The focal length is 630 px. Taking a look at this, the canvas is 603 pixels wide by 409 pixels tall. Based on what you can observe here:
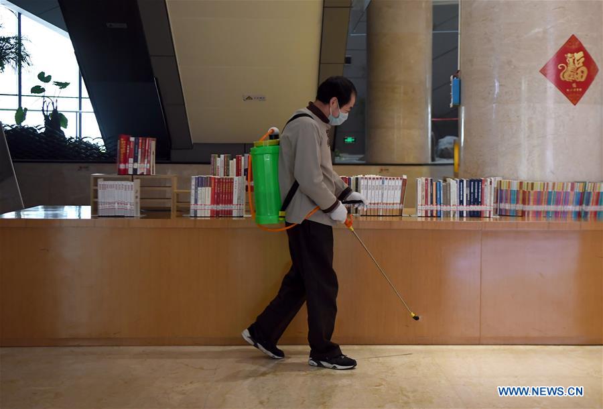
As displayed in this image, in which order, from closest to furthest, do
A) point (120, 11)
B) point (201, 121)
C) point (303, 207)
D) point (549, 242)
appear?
point (303, 207), point (549, 242), point (120, 11), point (201, 121)

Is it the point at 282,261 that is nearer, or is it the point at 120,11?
the point at 282,261

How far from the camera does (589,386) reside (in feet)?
11.2

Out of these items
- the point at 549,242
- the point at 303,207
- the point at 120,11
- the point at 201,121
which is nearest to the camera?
the point at 303,207

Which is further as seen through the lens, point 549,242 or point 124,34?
point 124,34

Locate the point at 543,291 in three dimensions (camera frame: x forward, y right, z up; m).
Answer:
(4.16, 1.59, -0.58)

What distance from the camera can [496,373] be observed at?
363cm

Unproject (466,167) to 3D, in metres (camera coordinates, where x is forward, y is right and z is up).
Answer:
(5.11, 1.33, 0.30)

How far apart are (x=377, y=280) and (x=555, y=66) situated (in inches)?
83.6

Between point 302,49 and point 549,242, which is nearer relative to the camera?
point 549,242

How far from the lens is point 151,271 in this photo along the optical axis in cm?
411

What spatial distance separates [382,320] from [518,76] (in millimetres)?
2126

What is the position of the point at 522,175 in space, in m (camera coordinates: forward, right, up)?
(4.77, 1.67, 0.22)

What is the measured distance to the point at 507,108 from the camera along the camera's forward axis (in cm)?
479

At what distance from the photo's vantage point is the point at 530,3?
472 centimetres

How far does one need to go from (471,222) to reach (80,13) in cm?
615

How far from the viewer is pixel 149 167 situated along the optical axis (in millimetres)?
5062

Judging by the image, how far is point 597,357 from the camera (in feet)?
12.9

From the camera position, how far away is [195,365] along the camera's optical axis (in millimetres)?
3729

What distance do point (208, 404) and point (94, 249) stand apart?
1.49 meters

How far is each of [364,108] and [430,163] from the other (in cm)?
544

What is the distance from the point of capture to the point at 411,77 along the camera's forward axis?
11328 mm

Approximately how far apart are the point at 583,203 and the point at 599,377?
1.38 meters
